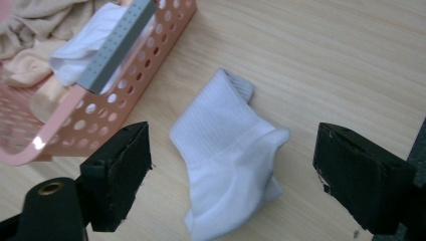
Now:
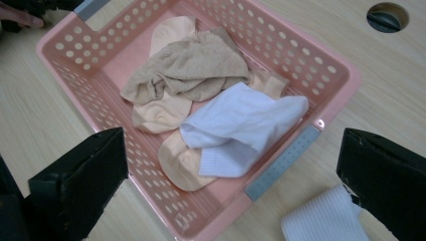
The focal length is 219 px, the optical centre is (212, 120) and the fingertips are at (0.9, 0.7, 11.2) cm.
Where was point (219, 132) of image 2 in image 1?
[81, 52]
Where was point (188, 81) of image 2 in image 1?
[51, 17]
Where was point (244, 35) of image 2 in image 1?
out of view
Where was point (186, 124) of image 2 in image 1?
[52, 58]
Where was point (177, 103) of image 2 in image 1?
[49, 47]
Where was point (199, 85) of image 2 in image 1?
[66, 20]
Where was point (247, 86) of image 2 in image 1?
[117, 5]
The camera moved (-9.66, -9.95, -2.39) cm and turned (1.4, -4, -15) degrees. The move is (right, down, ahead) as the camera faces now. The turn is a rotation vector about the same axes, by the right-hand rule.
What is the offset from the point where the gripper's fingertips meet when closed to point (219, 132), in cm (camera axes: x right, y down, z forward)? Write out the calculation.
Same point in image 1: (81, 52)
Lens distortion: small
Corrected for the turn = (81, 52) rotated by (-1.4, 4, 15) degrees = (122, 32)
Shift in y = 32 − 132 = -100 px
Pixels from centre = 32 − 120 = -88 px
Depth = (focal length × move down − pixels from centre × move ahead) ÷ shift = (219 × (-9.95) − (-88) × (-2.39)) ÷ (-100) = (-2179.05 − 210.32) ÷ (-100) = -2389.37 ÷ (-100) = 23.9 cm
Right of the camera = (x − centre x) × depth ÷ focal length = (219 − 212) × 23.9 ÷ 219 = 0.8 cm
Down from the camera = (y − centre y) × depth ÷ focal length = (132 − 120) × 23.9 ÷ 219 = 1.3 cm
Offset = (right, down, depth) − fingertips = (0.8, 1.3, 23.9) − (0.9, 0.7, 11.2) = (-0.1, 0.6, 12.7) cm
Between the fingers? no
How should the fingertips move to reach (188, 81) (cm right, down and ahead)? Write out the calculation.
Same point in image 1: (51, 17)
Lens distortion: small
Corrected for the turn = (51, 17) rotated by (-1.4, 4, 15) degrees = (104, -6)
Shift in y = -6 − 81 = -87 px
Pixels from centre = -6 − 120 = -126 px
Depth = (focal length × move down − pixels from centre × move ahead) ÷ shift = (219 × (-9.95) − (-126) × (-2.39)) ÷ (-87) = (-2179.05 − 301.14) ÷ (-87) = -2480.19 ÷ (-87) = 28.5 cm
Right of the camera = (x − centre x) × depth ÷ focal length = (188 − 212) × 28.5 ÷ 219 = -3.1 cm
Down from the camera = (y − centre y) × depth ÷ focal length = (81 − 120) × 28.5 ÷ 219 = -5.1 cm
Offset = (right, down, depth) − fingertips = (-3.1, -5.1, 28.5) − (0.9, 0.7, 11.2) = (-4.0, -5.8, 17.3) cm
Between the fingers? no
